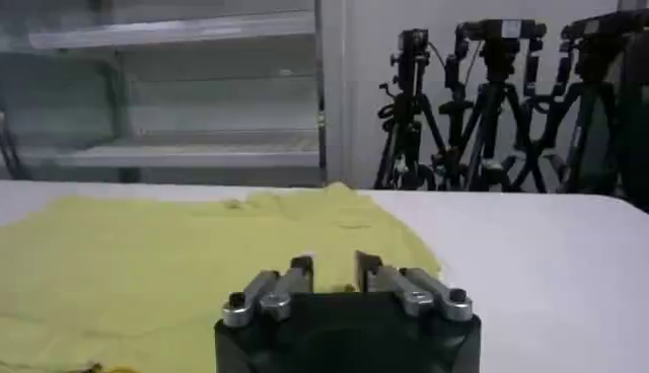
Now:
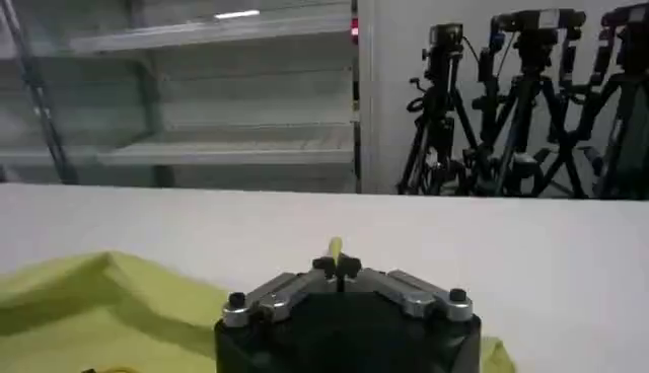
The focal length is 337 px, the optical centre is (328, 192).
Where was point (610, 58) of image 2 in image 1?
[571, 69]
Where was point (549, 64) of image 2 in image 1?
[512, 72]
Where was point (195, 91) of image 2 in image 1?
[164, 94]
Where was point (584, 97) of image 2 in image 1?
[548, 107]
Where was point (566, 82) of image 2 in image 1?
[530, 91]
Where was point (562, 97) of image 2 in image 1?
[526, 106]
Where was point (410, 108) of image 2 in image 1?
[380, 115]
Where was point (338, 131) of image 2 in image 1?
[306, 135]
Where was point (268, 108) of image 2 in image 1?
[239, 113]
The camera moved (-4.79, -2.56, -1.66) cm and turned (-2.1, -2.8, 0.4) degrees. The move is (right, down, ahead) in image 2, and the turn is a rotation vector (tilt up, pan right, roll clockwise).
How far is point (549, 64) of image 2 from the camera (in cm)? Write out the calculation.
In image 1: (512, 72)
Lens distortion: small
Without the rotation = (512, 72) rotated by (2.1, 2.8, -0.4) degrees = (536, 53)
Disparity in x = 536 - 549 = -13 px
Pixels from centre = 536 - 328 = 208 px
Depth = (focal length * move right - pixels from centre * move ahead) / disparity = (337 * (-4.79) - 208 * (-1.66)) / (-13) = (-1614.23 - (-345.28)) / (-13) = -1268.95 / (-13) = 97.6 cm
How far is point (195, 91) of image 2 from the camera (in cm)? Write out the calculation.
In image 1: (164, 94)
Lens distortion: small
Without the rotation = (164, 94) rotated by (2.1, 2.8, -0.4) degrees = (182, 84)
Disparity in x = 182 - 195 = -13 px
Pixels from centre = 182 - 328 = -146 px
Depth = (focal length * move right - pixels from centre * move ahead) / disparity = (337 * (-4.79) - (-146) * (-1.66)) / (-13) = (-1614.23 - 242.36) / (-13) = -1856.59 / (-13) = 142.8 cm
